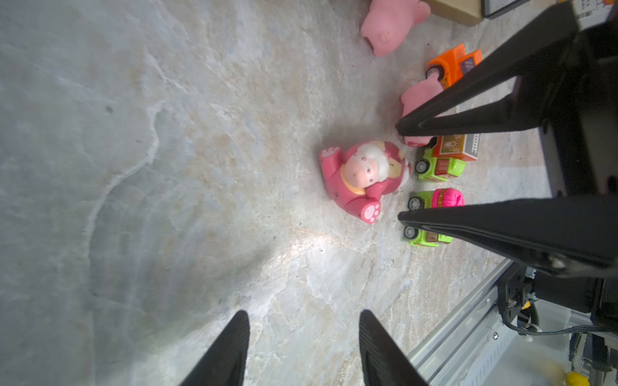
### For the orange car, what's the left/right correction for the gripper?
12.8 cm right.

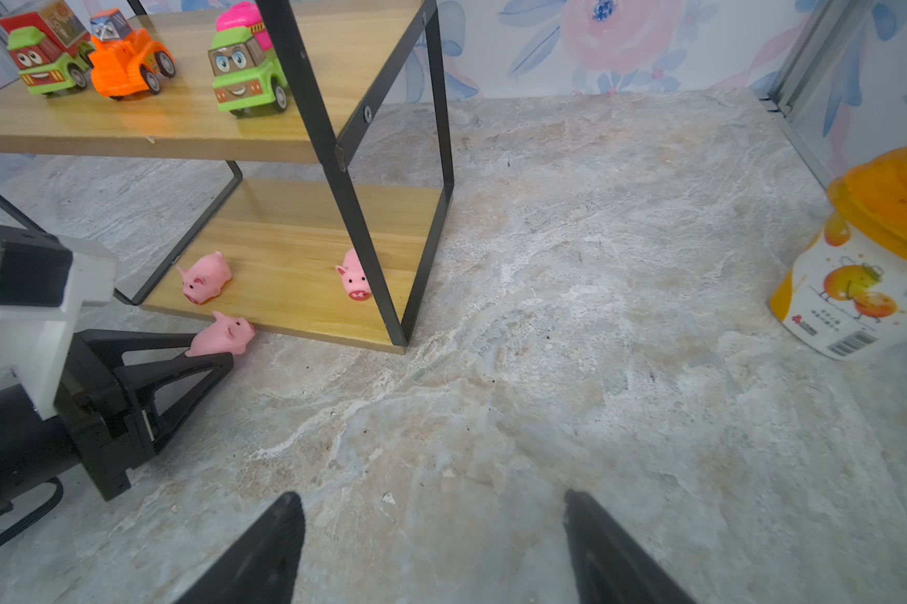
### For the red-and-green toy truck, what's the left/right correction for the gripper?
23.3 cm left.

